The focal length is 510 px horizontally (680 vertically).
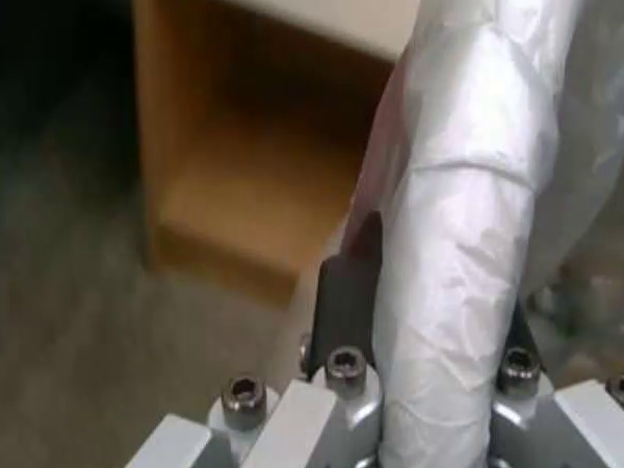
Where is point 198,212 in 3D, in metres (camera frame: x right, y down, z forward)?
(-0.122, -0.017, 0.564)

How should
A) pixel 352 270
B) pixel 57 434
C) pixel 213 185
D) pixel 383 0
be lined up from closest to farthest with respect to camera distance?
pixel 352 270 → pixel 383 0 → pixel 57 434 → pixel 213 185

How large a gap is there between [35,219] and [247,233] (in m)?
0.24

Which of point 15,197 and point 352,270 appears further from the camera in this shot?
point 15,197

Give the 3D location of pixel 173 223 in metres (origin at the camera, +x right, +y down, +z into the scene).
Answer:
(-0.144, -0.009, 0.550)

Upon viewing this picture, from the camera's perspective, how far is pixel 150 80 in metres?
0.46

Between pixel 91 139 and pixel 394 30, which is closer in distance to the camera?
pixel 394 30

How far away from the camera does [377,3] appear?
0.37m

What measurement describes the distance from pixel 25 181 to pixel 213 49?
256 millimetres

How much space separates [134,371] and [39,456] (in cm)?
9.5

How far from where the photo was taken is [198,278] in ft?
1.89

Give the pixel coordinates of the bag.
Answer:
(470,205)

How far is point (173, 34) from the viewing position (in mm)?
475

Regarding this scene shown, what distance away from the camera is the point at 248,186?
23.70 inches

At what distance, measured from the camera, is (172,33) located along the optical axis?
0.47m

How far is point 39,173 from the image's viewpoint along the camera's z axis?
63.8cm

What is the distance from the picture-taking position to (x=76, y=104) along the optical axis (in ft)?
2.34

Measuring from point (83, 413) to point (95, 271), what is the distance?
12.8 centimetres
